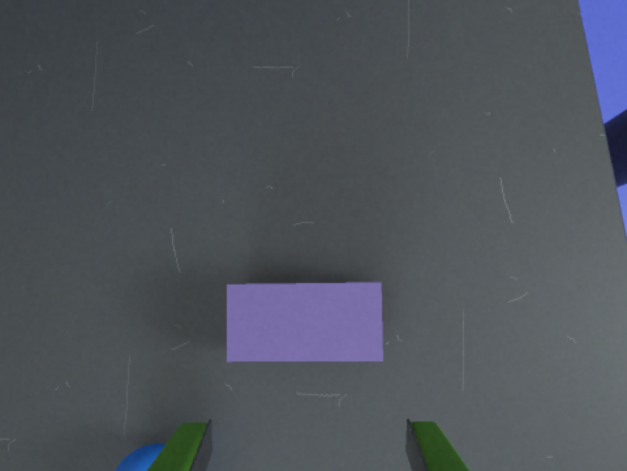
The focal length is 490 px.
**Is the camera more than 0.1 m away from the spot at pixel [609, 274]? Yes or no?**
Yes

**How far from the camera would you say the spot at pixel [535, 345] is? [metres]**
0.27

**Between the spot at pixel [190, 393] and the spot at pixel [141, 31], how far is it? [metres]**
0.22

